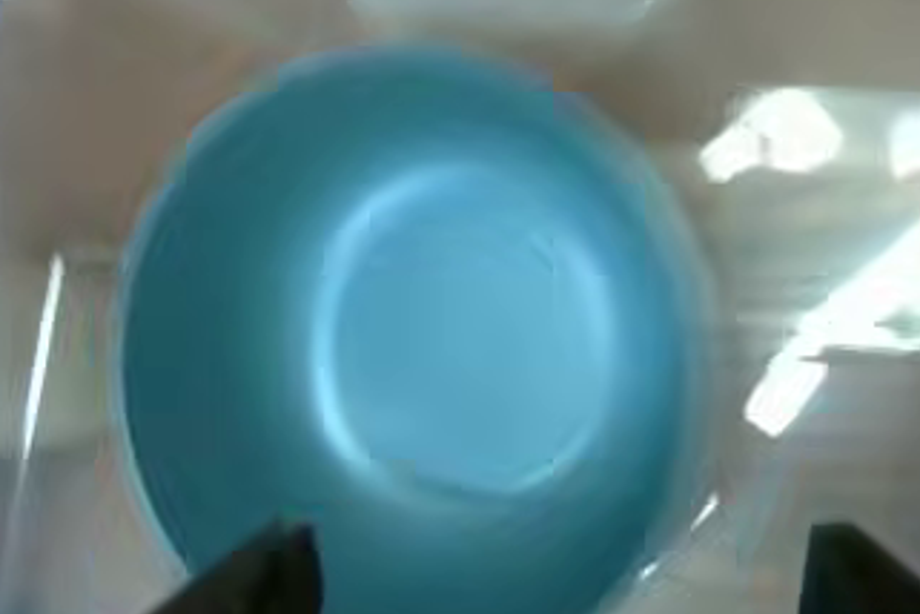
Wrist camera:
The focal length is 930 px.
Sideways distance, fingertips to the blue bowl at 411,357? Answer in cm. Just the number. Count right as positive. -4.3
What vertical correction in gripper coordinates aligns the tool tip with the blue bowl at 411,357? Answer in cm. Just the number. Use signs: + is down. 8.6
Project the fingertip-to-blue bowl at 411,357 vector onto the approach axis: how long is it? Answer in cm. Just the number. 18.1
